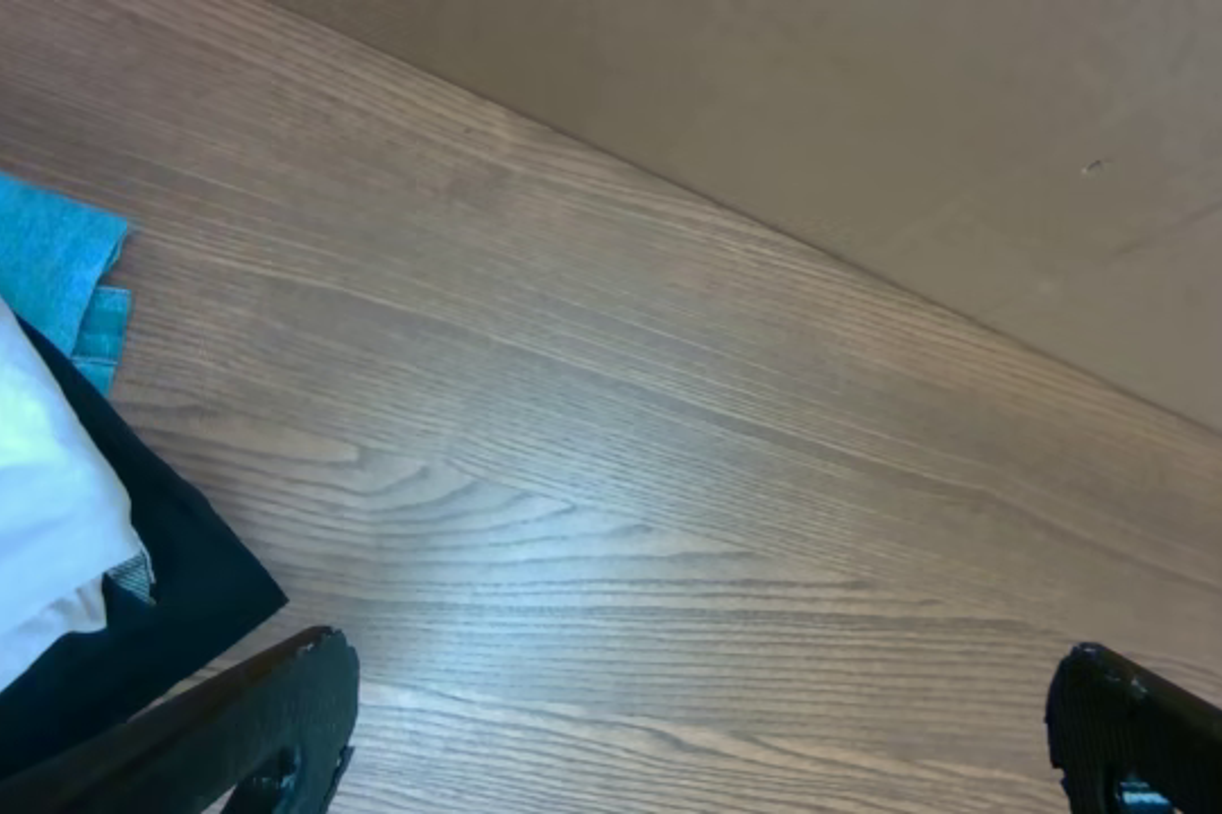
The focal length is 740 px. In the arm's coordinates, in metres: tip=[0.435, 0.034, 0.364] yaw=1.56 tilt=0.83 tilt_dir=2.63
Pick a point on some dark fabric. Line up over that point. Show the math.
Dark fabric: at (105, 670)
Spot straight below the gripper: (400, 611)
Gap right in the image ≈ -0.125 m
Gap up in the image ≈ -0.026 m
Image right, in the arm's axes = (cos(yaw), sin(yaw)) = (cos(1.56), sin(1.56)) = (0.011, 1.000)
Image up, in the arm's axes = (-sin(yaw), cos(yaw)) = (-1.000, 0.011)
Move = gap right · image right + gap up · image up = -0.125 · (0.011, 1.000) + (-0.026) · (-1.000, 0.011) = (0.025, -0.125) m
Target = tip + move = (0.435, 0.034) + (0.025, -0.125) = (0.460, -0.091) m
Length of the move = √(0.025² + (-0.125)²) = 0.127 m
Lined up before the move (within 0.02 m)? 0.127 ≥ 0.02, so no
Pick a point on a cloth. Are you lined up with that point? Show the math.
Cloth: at (59, 534)
Spot straight below the gripper: (400, 611)
Gap right in the image ≈ -0.135 m
Gap up in the image ≈ 0.030 m
Image right, in the arm's axes = (cos(yaw), sin(yaw)) = (cos(1.56), sin(1.56)) = (0.011, 1.000)
Image up, in the arm's axes = (-sin(yaw), cos(yaw)) = (-1.000, 0.011)
Move = gap right · image right + gap up · image up = -0.135 · (0.011, 1.000) + 0.030 · (-1.000, 0.011) = (-0.031, -0.135) m
Target = tip + move = (0.435, 0.034) + (-0.031, -0.135) = (0.404, -0.101) m
Length of the move = √((-0.031)² + (-0.135)²) = 0.139 m
Lined up (within 0.02 m)? 0.139 ≥ 0.02, so no
